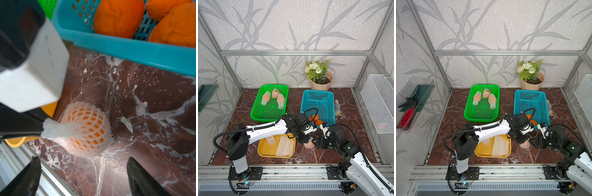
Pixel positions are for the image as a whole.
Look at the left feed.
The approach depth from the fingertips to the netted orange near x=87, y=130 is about 4.2 centimeters.
